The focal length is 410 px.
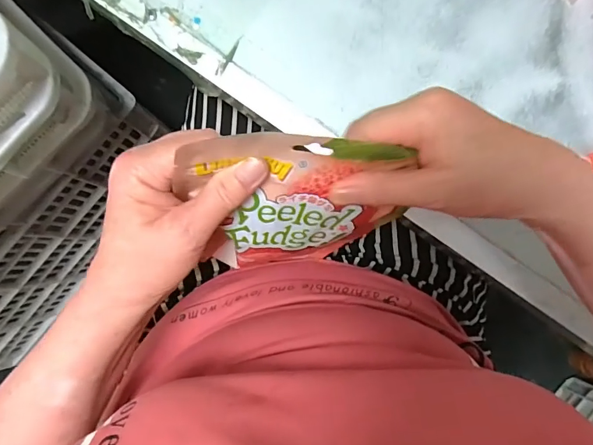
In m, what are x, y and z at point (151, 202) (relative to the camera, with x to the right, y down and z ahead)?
(-0.080, -0.011, 0.226)

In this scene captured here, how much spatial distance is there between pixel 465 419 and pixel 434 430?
22 mm

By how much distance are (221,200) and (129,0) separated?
266mm

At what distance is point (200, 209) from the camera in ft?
0.75

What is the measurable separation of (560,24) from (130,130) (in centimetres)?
60.0

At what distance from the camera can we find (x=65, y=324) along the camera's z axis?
0.24 metres

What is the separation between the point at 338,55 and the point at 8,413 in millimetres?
367

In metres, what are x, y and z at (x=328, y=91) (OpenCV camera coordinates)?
(0.030, -0.121, 0.381)

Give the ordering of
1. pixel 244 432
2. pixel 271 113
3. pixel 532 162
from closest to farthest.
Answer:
pixel 244 432, pixel 532 162, pixel 271 113

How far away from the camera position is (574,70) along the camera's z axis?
1.257ft

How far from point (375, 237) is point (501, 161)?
0.906 feet

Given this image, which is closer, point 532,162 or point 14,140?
point 532,162

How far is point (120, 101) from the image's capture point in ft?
2.01

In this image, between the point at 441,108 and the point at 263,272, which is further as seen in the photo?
the point at 263,272

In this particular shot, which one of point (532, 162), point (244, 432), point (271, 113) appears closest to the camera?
point (244, 432)

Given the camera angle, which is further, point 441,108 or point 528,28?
point 528,28

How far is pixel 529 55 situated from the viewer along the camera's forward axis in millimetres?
382

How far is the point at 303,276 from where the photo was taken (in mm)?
364

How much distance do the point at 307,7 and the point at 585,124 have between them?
28.0cm

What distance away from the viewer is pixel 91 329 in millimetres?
243

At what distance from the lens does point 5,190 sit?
45.6 centimetres

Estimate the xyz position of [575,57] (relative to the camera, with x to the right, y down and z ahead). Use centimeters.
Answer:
(26.0, -15.4, 38.4)

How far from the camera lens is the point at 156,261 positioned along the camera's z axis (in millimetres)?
227
